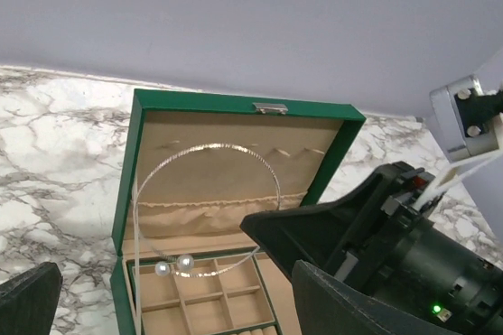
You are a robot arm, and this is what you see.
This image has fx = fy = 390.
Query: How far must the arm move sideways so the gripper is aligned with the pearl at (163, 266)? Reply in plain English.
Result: Close to 25 millimeters to the left.
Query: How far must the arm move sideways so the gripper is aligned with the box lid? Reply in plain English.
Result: Close to 29 millimeters to the right.
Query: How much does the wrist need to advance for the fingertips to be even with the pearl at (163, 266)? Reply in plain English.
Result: 149 millimeters ahead.
